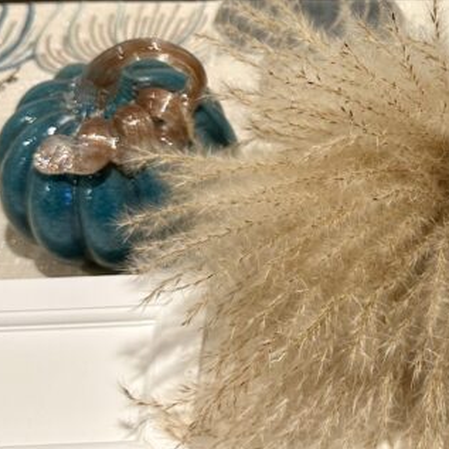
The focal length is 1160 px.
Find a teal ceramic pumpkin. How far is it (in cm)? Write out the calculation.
Location: (102, 145)
Opposite edges: (17, 230), (193, 57)
Size in pixels = sqrt((193 - 17)^2 + (230 - 57)^2) = 247 px
Real size ≈ 13.3 cm
Depth = focal length * real size / size in pixels = 1160 * 13.3 / 247 = 62.5 cm
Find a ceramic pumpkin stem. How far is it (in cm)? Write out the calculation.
Location: (129, 118)
Opposite edges: (47, 174), (197, 60)
Size in pixels = sqrt((197 - 47)^2 + (174 - 60)^2) = 188 px
Real size ≈ 10.0 cm
Depth = focal length * real size / size in pixels = 1160 * 10.0 / 188 = 61.7 cm
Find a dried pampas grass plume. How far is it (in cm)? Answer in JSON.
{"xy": [445, 258], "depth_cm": 53.5}
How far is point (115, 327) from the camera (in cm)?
61.4
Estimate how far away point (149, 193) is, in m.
0.623
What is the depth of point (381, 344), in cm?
52.9
